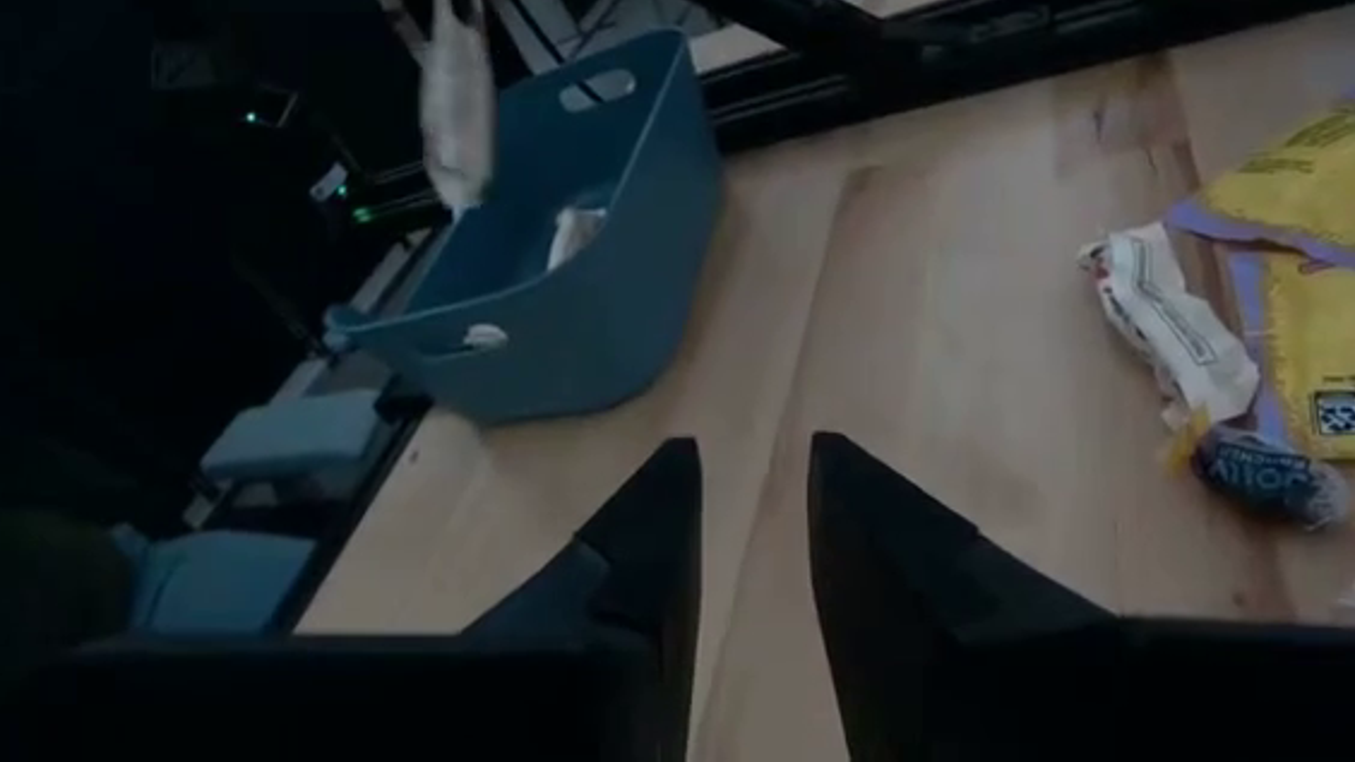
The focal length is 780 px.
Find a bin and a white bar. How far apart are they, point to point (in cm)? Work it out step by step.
Bin: at (585, 284), depth ≈ 28.3 cm
White bar: at (1171, 330), depth ≈ 21.9 cm
Difference across the image ≈ 17.3 cm
Depth difference = 28.3 − 21.9 = 6.4 cm
Total distance = √(difference across the image² + depth difference²) = √(17.3² + 6.4²) = 18.4 cm
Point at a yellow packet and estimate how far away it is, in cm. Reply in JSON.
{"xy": [1351, 258], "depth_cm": 21.3}
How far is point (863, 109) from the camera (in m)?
0.401
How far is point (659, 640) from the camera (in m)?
0.063
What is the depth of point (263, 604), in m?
0.654
